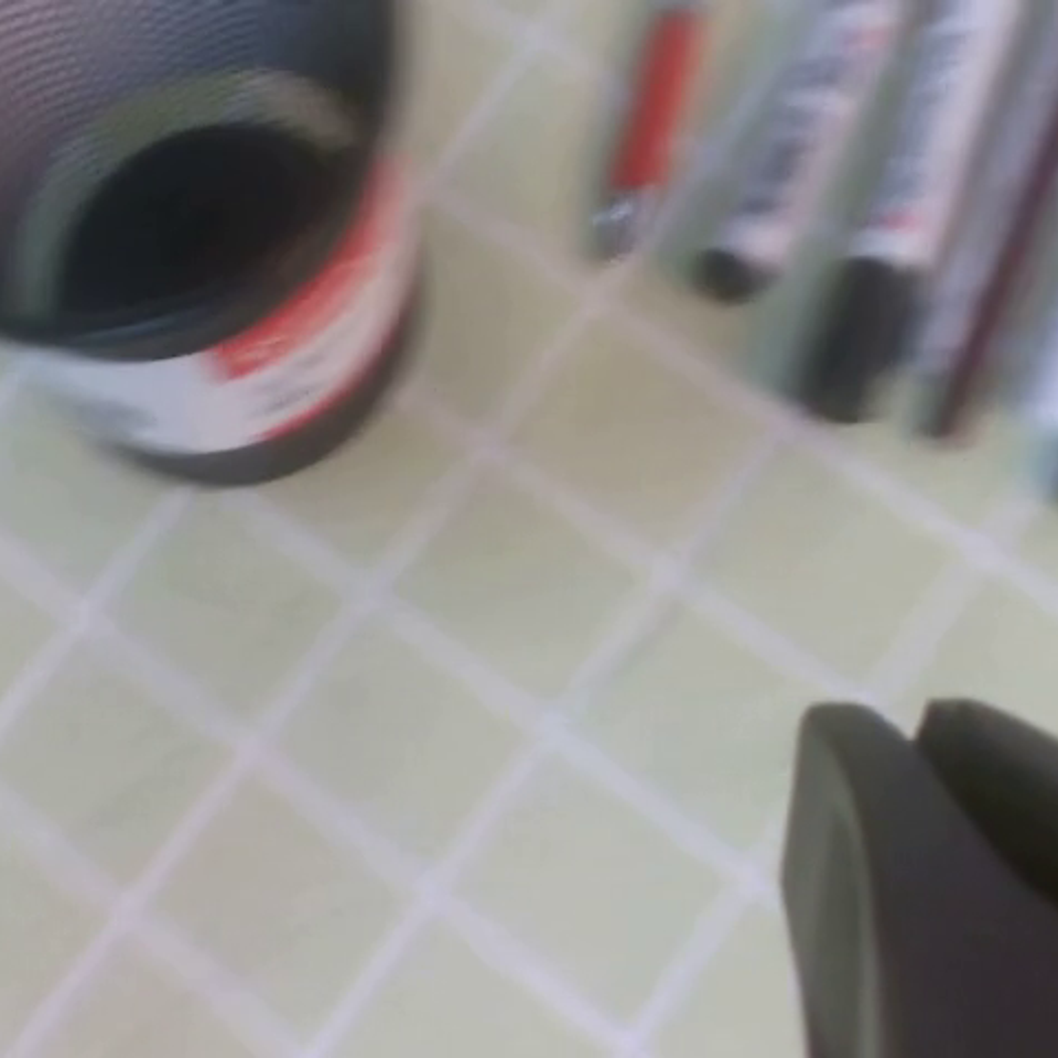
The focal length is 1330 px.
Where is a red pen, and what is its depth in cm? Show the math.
Pixel: (660, 89)
Opposite edges: (624, 120), (677, 134)
Span in pixels = sqrt((677 - 624)**2 + (134 - 120)**2) = 55 px
Real span ~ 1.2 cm
Depth = focal length * real span / span in pixels = 1330 * 1.2 / 55 = 29.0 cm
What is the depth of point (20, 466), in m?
0.295
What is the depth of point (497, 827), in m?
0.267
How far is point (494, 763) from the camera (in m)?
0.270
